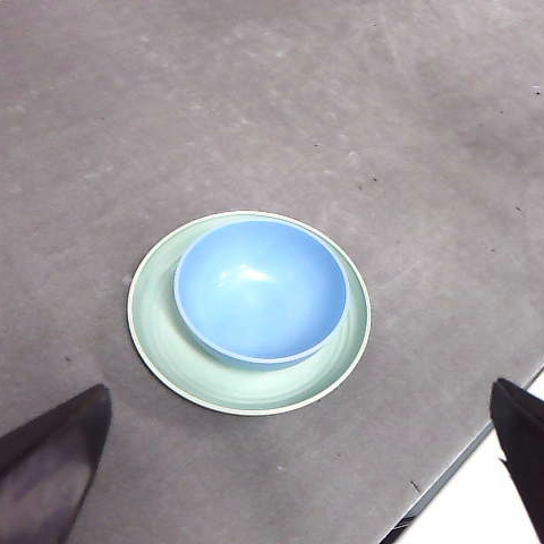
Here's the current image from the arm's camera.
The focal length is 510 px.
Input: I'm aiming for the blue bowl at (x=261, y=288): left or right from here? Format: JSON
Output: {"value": "left"}
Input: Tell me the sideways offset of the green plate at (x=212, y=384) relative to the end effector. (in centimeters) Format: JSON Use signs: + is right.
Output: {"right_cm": -7.2}
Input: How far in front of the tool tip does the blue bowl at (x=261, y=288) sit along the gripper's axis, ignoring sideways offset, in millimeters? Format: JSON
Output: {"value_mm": 322}
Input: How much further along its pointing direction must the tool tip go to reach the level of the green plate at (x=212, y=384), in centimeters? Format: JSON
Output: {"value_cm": 24.2}
